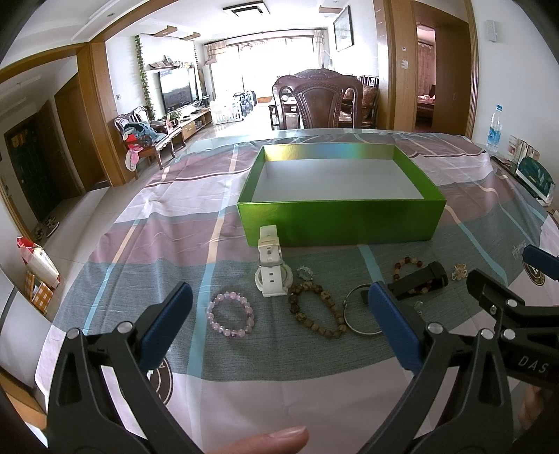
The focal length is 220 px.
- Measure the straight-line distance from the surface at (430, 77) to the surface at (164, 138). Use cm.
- Approximately 649.7 centimeters.
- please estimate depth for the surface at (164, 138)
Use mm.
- 2676 millimeters from the camera.
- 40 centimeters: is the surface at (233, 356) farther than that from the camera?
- no
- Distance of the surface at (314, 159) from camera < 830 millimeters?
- yes
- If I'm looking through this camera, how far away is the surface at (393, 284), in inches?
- Somewhere near 8.2 inches.
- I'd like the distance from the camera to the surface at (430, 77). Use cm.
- 372.5 centimeters.
